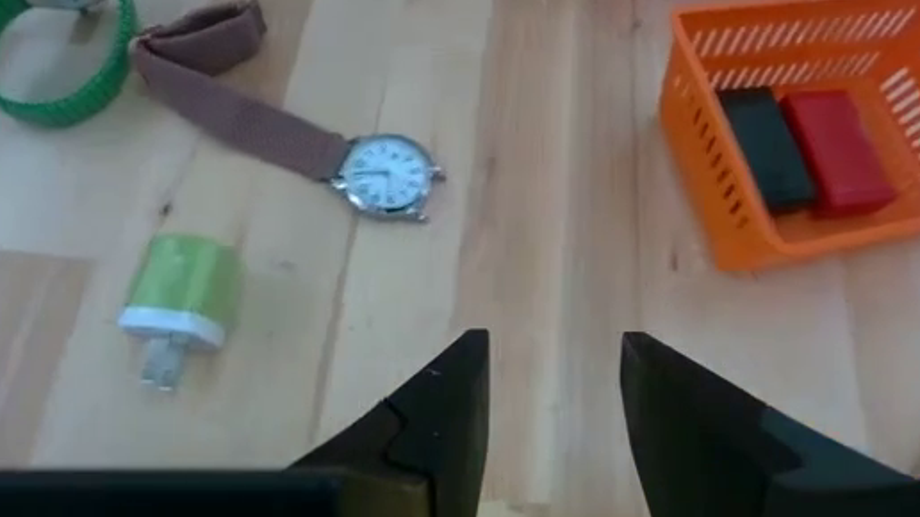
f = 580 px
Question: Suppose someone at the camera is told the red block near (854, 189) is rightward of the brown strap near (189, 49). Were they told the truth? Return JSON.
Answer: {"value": "yes"}

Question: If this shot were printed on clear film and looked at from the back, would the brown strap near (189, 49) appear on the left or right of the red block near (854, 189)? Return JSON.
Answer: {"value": "right"}

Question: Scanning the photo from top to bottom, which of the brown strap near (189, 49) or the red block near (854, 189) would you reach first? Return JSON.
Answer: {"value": "the brown strap"}

